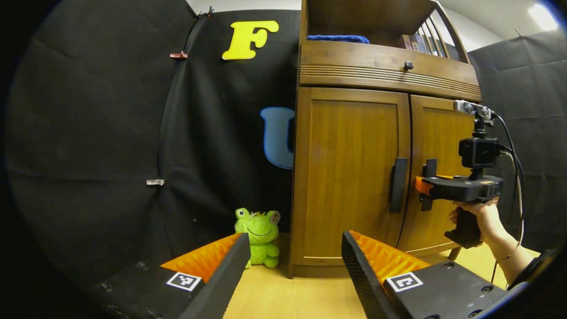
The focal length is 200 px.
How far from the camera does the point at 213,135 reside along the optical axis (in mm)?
913

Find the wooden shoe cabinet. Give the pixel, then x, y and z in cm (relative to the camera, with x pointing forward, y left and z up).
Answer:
[383,71], at (40.5, -25.2, 24.7)

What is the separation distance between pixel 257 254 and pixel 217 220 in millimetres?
474

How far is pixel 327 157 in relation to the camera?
17.57 inches

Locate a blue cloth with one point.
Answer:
[337,38]

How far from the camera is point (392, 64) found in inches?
15.73

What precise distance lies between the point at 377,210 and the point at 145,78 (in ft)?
3.394

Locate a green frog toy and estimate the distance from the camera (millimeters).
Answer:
(259, 237), 560 millimeters

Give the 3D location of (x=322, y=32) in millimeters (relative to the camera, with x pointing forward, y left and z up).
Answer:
(797, -191, 727)

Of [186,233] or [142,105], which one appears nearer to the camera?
[142,105]

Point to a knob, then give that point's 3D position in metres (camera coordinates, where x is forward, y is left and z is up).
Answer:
[408, 65], at (0.382, -0.321, 0.269)

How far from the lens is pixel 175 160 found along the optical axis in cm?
89.8

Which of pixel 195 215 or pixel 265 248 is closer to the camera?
pixel 265 248

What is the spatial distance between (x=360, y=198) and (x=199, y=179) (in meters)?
0.787

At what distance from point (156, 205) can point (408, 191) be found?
3.331 feet

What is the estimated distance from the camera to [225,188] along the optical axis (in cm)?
95.2

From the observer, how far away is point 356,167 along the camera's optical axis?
1.445 feet

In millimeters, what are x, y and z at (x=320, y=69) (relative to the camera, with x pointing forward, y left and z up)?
(434, -88, 249)

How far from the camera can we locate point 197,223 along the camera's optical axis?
95.2 centimetres

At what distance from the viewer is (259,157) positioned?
939 millimetres

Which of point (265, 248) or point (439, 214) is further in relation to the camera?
point (265, 248)
